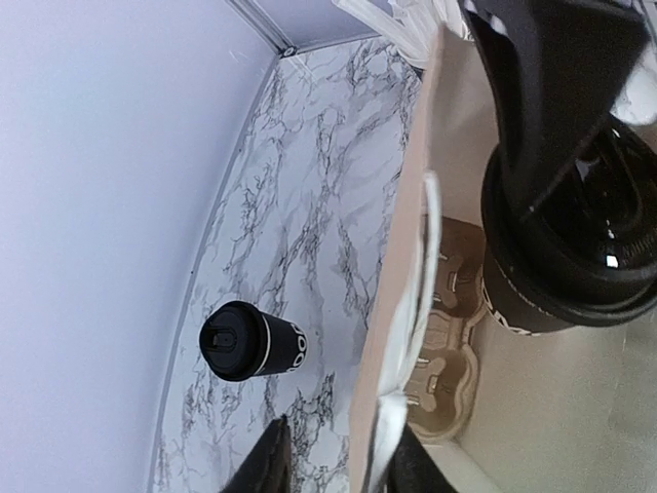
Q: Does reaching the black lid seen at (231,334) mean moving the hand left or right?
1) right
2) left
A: 2) left
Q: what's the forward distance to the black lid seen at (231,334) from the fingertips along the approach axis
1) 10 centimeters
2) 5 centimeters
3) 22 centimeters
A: 3) 22 centimeters
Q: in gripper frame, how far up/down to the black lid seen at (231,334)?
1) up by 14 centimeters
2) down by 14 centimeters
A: 2) down by 14 centimeters
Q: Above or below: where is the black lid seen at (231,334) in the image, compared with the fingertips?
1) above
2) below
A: 1) above
